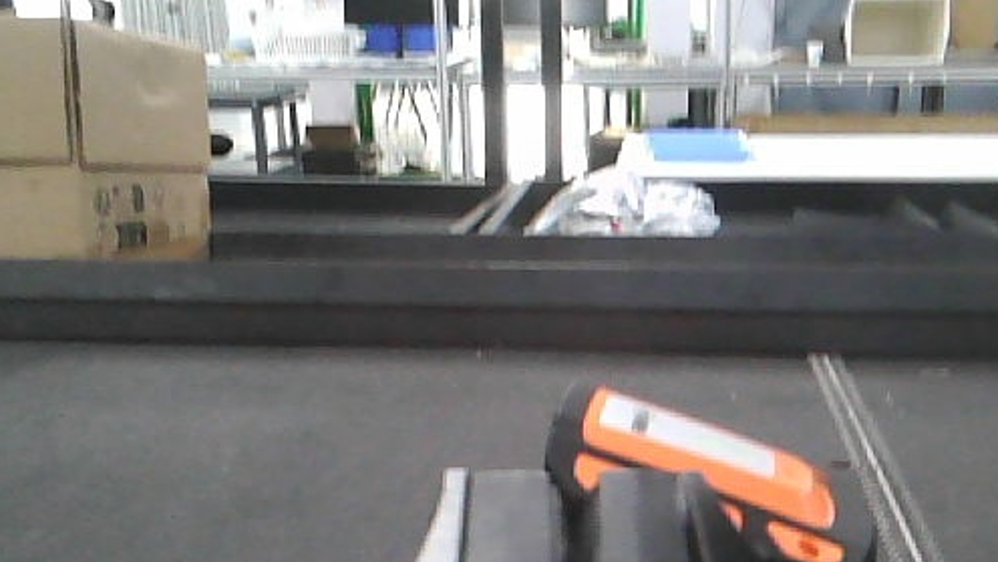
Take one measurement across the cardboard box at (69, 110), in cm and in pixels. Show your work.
Physical span ≈ 21.7 cm
Edge pixels: (69, 23), (69, 256)
Apparent span = 256 − 23 = 233 px
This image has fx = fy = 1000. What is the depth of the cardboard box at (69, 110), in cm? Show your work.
Distance from the camera = focal length × physical span ÷ apparent span = 1000 × 21.7 ÷ 233 = 93.1 cm
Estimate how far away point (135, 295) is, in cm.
92.8
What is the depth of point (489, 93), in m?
1.917
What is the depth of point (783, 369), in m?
0.851
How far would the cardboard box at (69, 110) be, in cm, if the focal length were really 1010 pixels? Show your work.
Distance from the camera = focal length × physical span ÷ apparent span = 1010 × 21.7 ÷ 233 = 94.1 cm
